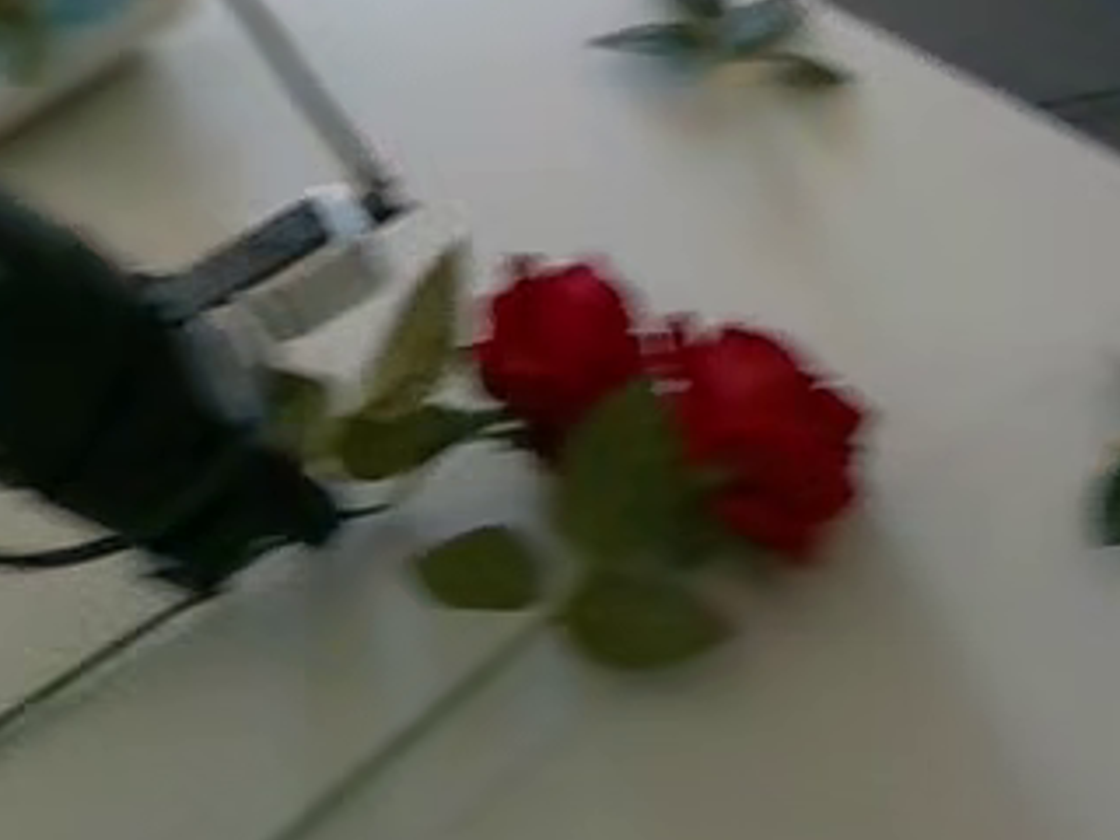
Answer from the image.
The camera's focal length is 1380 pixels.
Planning a pinch grasp on the red flower @ (785, 456): how wide is it? Roughly is fine. Use a full sentence.
The span of the red flower @ (785, 456) from edge to edge is 5 centimeters.
What's the real length of the red flower @ (785, 456), longest dimension? Roughly is fine. Use a full sentence.
Taking its longest dimension, the red flower @ (785, 456) measures about 9 centimeters.
